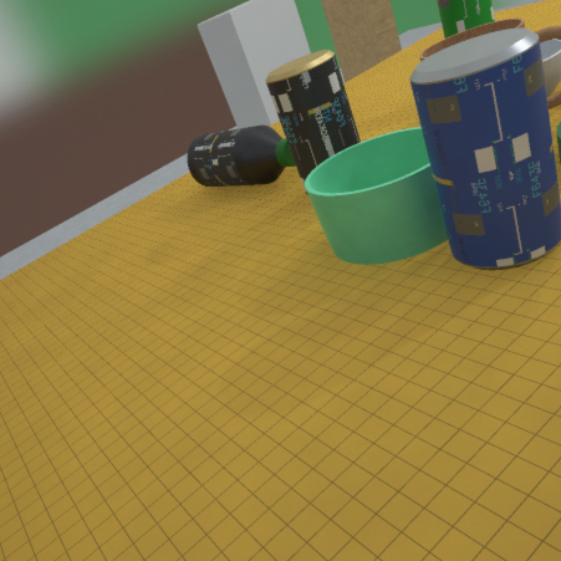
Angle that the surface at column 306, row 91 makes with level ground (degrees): 90 deg
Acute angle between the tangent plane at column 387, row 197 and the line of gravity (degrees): 2 deg
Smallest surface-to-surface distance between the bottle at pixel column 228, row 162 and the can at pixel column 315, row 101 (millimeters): 30 mm
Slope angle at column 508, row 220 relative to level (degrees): 90 deg
